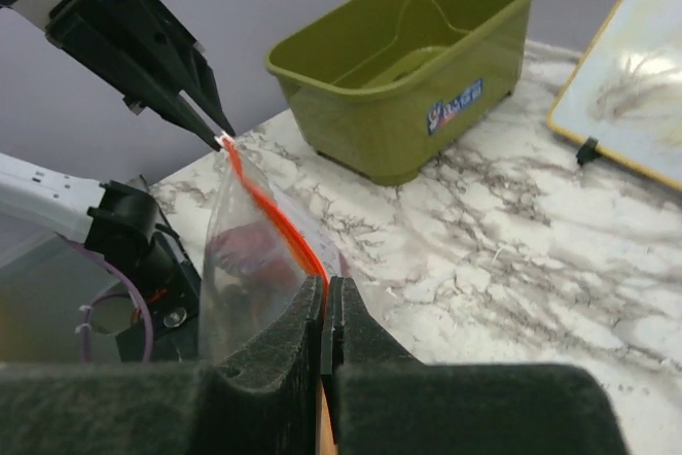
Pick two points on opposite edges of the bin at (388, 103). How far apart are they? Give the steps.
Actual size ≈ 37.3 cm
Edge pixels: (302, 135), (529, 3)
Size in pixels = √((529 − 302)² + (135 − 3)²) = 263 px
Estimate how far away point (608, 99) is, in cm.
56.8
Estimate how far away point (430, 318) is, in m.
0.487
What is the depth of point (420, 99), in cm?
55.0
